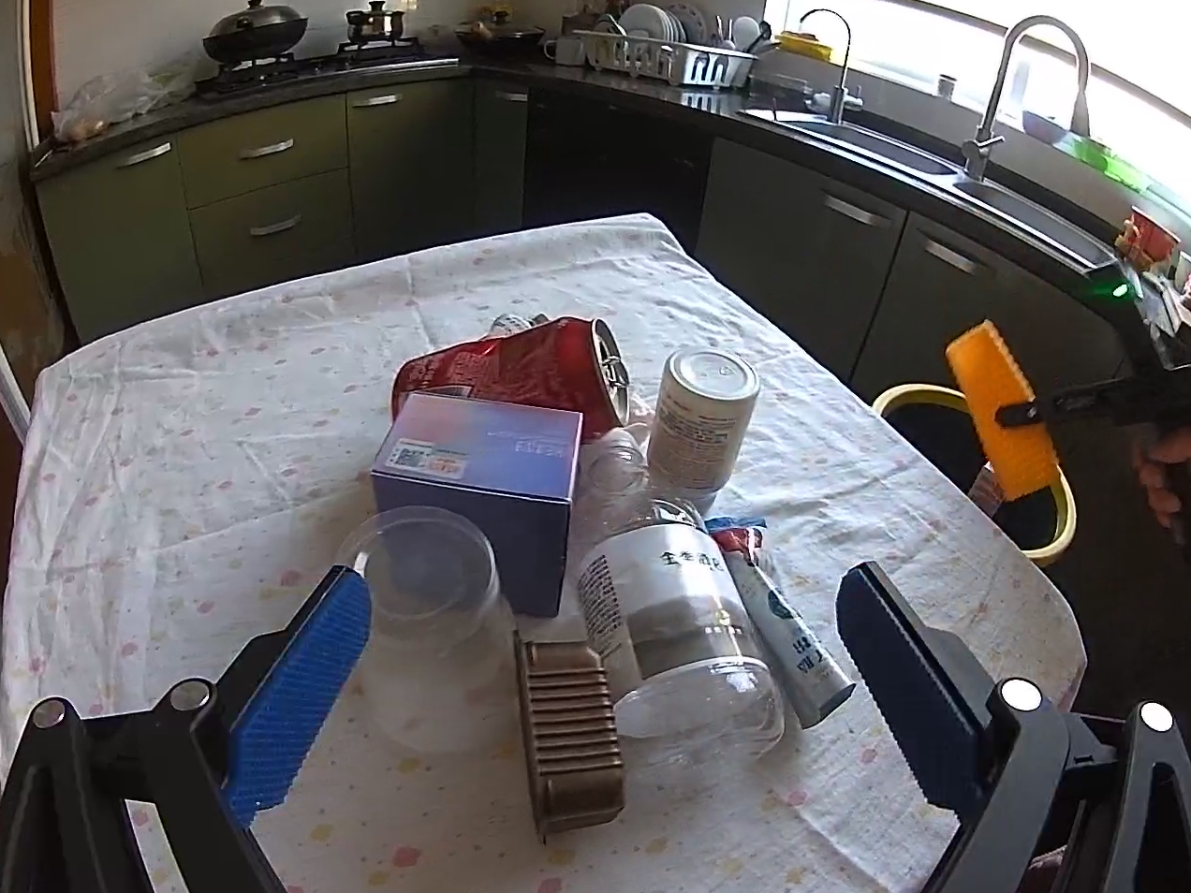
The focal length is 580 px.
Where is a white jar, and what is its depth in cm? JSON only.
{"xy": [706, 417], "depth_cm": 25.6}
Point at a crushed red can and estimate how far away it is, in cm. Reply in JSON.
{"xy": [547, 370], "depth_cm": 25.7}
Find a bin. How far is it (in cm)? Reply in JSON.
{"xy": [1062, 525], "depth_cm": 38.1}
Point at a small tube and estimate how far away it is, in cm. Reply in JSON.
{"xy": [800, 642], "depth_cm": 21.6}
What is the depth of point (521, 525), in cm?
21.1
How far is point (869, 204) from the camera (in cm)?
80.2
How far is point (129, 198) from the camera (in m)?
0.981
